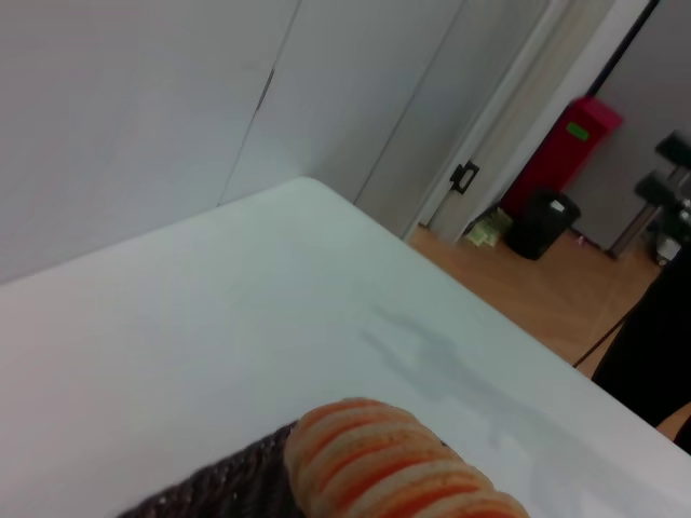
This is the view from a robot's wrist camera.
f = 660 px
(1) The black bin @ (544, 221) — depth? Roughly is fine.
Solution: Approximately 255 cm.
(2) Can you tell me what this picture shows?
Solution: A white table with an orange and cream striped item on something dark, with a wood-coloured floor, a small black bin and a red object in the background.
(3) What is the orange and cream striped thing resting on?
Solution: Something dark and textured on the table.
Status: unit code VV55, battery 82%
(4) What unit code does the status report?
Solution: VV55
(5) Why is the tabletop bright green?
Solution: It isn't green; it's white.
